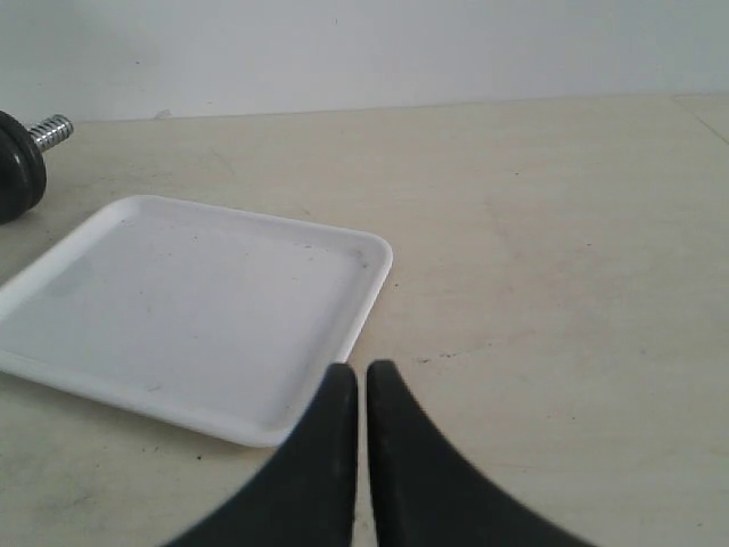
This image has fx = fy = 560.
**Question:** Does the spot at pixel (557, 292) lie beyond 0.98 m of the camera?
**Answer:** no

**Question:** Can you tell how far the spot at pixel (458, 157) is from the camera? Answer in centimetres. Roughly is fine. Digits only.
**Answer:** 56

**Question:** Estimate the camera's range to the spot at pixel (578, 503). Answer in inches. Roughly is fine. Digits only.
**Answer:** 11

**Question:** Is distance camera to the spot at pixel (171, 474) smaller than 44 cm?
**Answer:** yes

